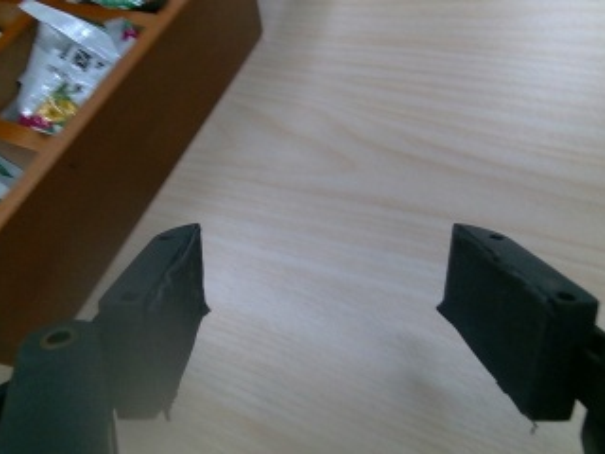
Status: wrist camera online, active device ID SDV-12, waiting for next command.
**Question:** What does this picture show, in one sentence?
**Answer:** Two dark gripper fingers are spread open over a pale wood-grain surface, beside a brown compartmented box with small packets in it.

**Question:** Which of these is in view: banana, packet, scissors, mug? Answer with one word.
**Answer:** Packet

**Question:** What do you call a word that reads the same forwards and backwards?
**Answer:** A palindrome

**Question:** does the sachet located at <65, 65> exceed 0.07 metres in distance from the camera
**Answer:** Yes

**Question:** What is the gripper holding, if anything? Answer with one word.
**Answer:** Nothing

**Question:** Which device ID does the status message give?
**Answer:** SDV-12

